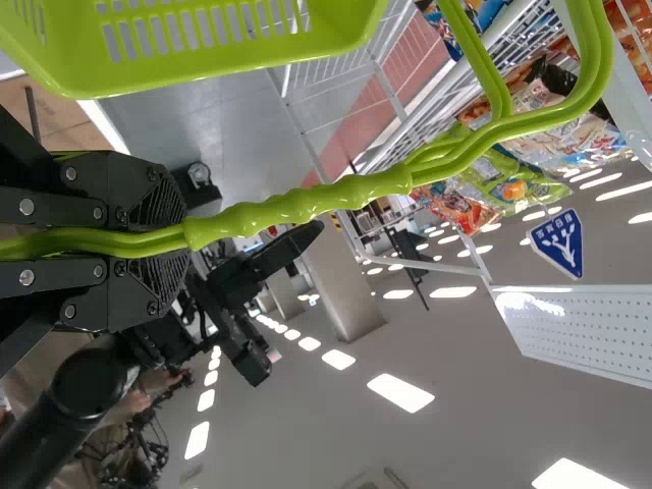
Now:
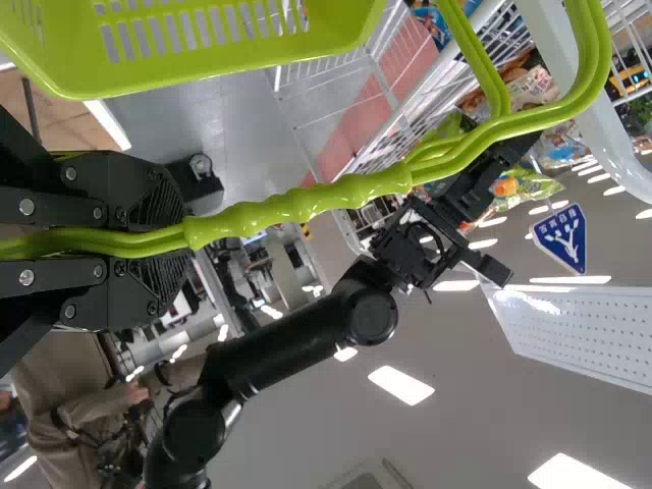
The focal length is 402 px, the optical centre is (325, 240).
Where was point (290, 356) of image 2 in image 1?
moved
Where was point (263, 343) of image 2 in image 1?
moved
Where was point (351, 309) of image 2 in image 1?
moved
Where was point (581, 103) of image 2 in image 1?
moved
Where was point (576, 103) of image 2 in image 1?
moved
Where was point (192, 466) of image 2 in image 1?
moved
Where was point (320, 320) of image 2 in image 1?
moved
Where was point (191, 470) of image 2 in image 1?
moved
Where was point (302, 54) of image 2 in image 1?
moved
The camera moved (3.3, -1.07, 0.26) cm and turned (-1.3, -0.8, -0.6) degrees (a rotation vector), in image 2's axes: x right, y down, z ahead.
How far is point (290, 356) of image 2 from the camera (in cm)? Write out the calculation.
In image 1: it moved, so can't triangulate
Depth ≈ 50.1 cm
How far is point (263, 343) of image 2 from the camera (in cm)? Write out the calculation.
In image 1: it moved, so can't triangulate
Depth ≈ 50.9 cm
